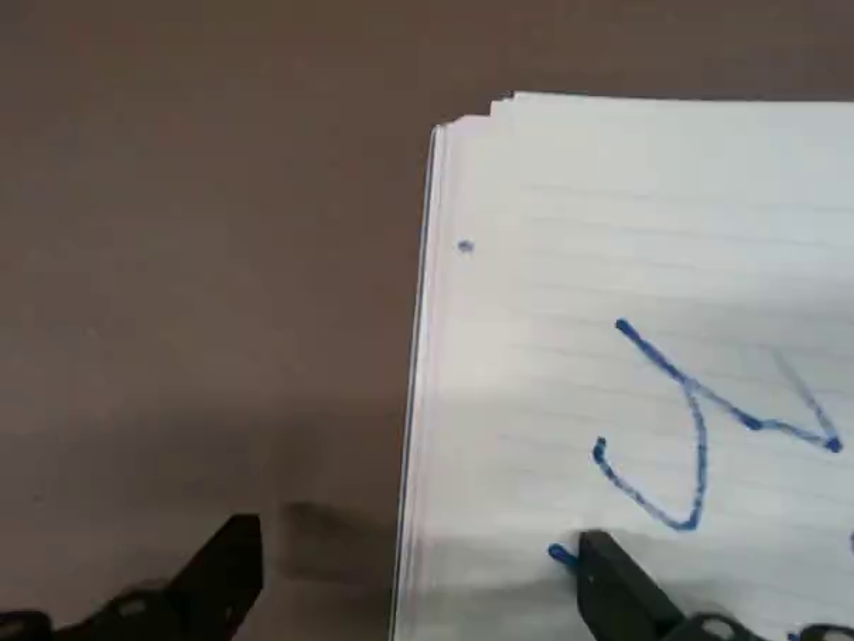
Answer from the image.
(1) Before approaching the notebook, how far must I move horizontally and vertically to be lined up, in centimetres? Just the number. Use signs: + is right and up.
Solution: 5.9, 5.0
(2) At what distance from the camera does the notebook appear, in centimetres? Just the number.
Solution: 13.5
